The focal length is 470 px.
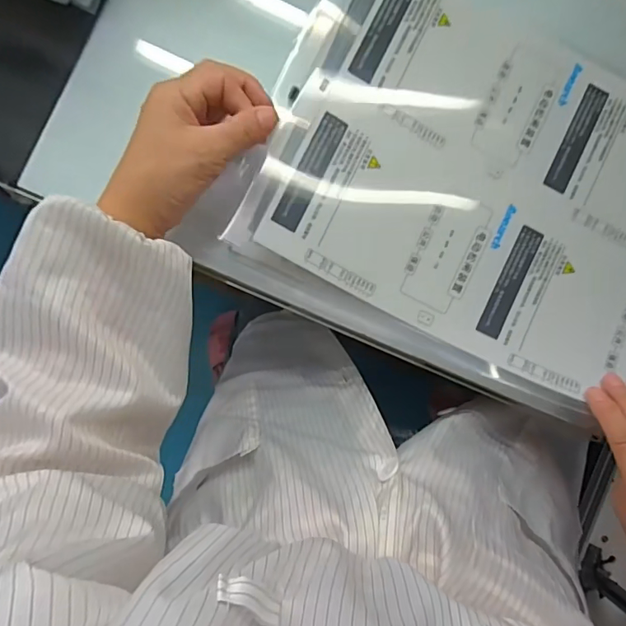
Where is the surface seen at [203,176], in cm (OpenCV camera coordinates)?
(-6.8, -8.6, 32.4)

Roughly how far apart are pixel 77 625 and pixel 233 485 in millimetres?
221

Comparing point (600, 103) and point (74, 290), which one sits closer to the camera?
point (74, 290)

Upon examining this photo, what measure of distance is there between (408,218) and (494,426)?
20.8 cm

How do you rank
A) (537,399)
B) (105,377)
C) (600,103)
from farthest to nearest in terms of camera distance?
(600,103) > (537,399) > (105,377)

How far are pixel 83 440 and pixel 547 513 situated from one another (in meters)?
0.370

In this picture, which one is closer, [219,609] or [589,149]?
[219,609]

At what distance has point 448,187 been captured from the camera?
1.254ft

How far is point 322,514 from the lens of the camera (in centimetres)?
28.6

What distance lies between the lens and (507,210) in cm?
37.9

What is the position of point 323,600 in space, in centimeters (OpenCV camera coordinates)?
(0.5, 12.4, 19.3)

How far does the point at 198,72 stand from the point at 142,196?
9.2cm

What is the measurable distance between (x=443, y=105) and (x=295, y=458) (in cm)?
30.6

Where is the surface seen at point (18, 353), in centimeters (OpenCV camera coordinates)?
(-17.4, 2.6, 30.6)

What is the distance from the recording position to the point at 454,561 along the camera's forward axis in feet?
0.841

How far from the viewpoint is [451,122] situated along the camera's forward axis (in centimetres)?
39.0

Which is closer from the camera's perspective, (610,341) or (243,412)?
(610,341)

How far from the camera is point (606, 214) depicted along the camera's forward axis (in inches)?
14.77

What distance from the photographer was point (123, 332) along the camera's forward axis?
325mm

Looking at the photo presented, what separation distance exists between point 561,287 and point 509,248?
2.11 inches

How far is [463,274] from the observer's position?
14.70 inches

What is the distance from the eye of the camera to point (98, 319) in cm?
31.5

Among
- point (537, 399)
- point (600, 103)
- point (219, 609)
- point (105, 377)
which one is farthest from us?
point (600, 103)
